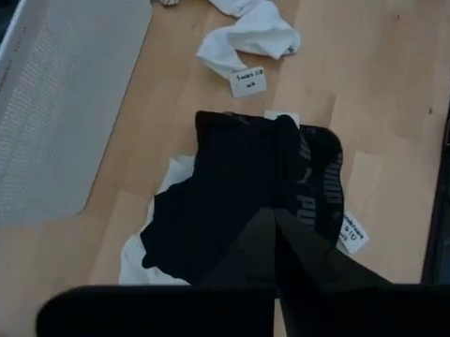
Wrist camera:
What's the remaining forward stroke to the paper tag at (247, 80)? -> 0.344 m
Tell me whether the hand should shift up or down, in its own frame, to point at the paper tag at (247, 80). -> Up
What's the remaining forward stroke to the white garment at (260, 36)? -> 0.353 m
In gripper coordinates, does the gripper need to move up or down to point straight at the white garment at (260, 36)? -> Up
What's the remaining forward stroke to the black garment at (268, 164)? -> 0.240 m
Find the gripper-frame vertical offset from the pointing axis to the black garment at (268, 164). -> 0.058 m down
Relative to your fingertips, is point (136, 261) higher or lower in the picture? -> Lower
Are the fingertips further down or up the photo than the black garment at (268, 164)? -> Down
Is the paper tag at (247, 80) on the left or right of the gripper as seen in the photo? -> Left
